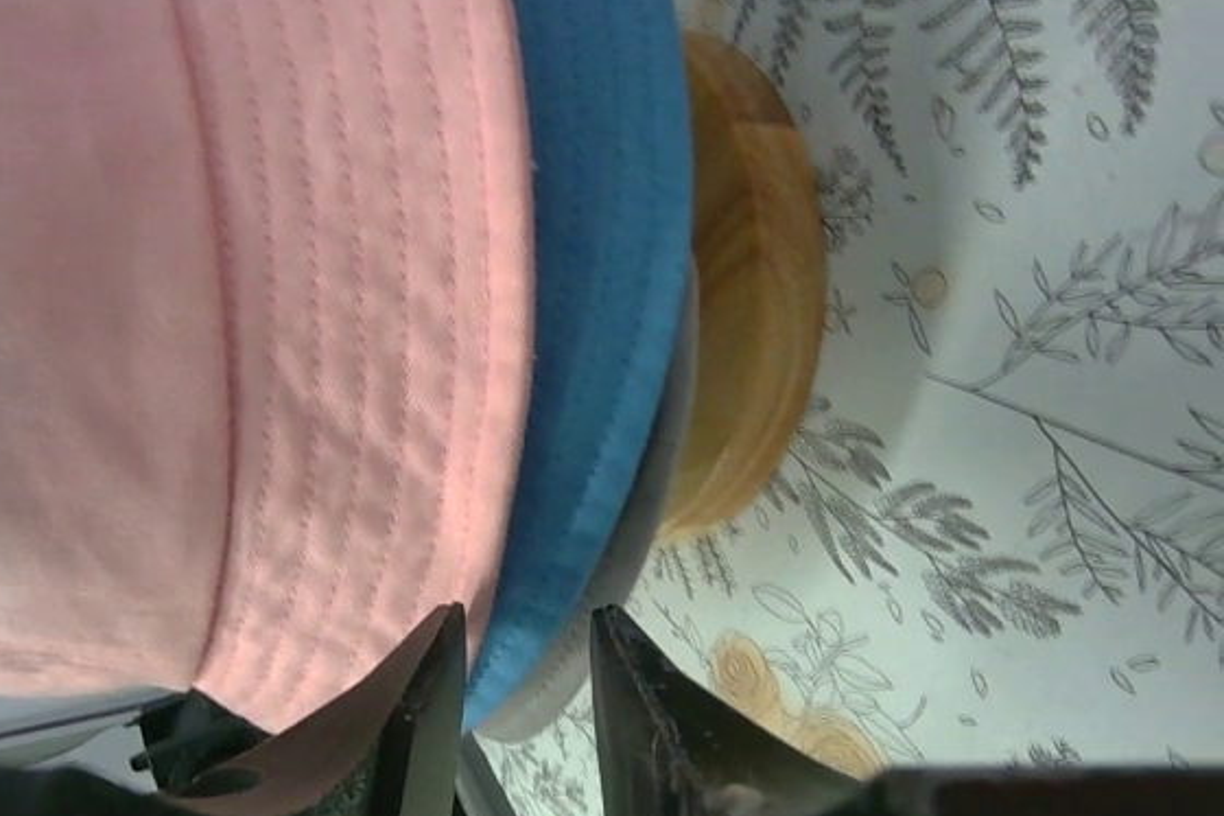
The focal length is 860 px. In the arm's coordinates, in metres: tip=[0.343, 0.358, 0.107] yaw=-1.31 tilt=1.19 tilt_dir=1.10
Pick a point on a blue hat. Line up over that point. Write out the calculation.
Blue hat: pixel (599, 33)
Going straight down, the gripper lands at: (912, 547)
Error right in the picture ≈ 0.003 m
Error up in the picture ≈ 0.094 m
Picture right, in the arm's axes = (cos(yaw), sin(yaw)) = (cos(-1.31), sin(-1.31)) = (0.258, -0.966)
Picture up, in the arm's axes = (-sin(yaw), cos(yaw)) = (0.966, 0.258)
Move = error right × picture right + error up × picture up = 0.003 × (0.258, -0.966) + 0.094 × (0.966, 0.258) = (0.092, 0.021) m
Target = tip + move = (0.343, 0.358) + (0.092, 0.021) = (0.435, 0.379) m
Distance to move = √(0.092² + 0.021²) = 0.094 m
Already lined up (within 0.02 m)? 0.094 ≥ 0.02, so no
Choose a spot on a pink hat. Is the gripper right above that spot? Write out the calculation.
Pink hat: pixel (182, 289)
Going straight down, the gripper lands at: (912, 547)
Error right in the picture ≈ -0.027 m
Error up in the picture ≈ 0.056 m
Picture right, in the arm's axes = (cos(yaw), sin(yaw)) = (cos(-1.31), sin(-1.31)) = (0.258, -0.966)
Picture up, in the arm's axes = (-sin(yaw), cos(yaw)) = (0.966, 0.258)
Move = error right × picture right + error up × picture up = -0.027 × (0.258, -0.966) + 0.056 × (0.966, 0.258) = (0.047, 0.041) m
Target = tip + move = (0.343, 0.358) + (0.047, 0.041) = (0.390, 0.399) m
Distance to move = √(0.047² + 0.041²) = 0.062 m
Lined up (within 0.02 m)? 0.062 ≥ 0.02, so no
